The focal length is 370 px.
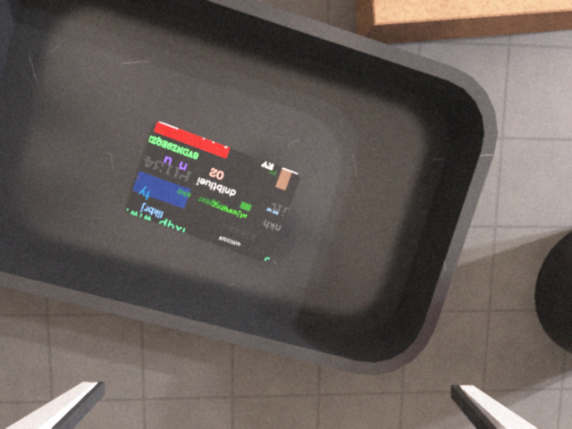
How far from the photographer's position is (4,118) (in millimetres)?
202

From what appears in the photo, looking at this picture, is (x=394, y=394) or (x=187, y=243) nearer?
(x=187, y=243)

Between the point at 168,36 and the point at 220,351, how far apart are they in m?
0.183

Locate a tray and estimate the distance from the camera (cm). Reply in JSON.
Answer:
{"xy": [263, 98], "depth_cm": 21.0}

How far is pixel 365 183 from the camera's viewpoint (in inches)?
8.61

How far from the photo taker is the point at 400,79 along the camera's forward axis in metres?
0.198

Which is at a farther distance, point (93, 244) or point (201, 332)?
point (93, 244)

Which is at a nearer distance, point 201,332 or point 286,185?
point 201,332

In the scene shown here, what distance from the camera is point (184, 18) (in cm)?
20.2

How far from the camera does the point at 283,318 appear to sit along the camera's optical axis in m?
0.223

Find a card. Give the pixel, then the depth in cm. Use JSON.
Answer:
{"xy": [212, 191], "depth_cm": 21.2}

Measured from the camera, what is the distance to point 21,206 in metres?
0.207

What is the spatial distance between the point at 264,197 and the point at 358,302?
8.6cm

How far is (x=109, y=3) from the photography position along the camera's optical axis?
0.199 metres

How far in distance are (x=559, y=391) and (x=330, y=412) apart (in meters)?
0.151

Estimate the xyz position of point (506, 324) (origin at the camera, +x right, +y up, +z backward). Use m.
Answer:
(0.140, -0.070, -0.237)

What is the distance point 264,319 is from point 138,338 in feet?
0.255

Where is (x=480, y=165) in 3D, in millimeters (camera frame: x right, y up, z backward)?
(97, 24, -187)

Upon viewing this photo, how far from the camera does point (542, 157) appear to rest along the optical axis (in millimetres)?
227
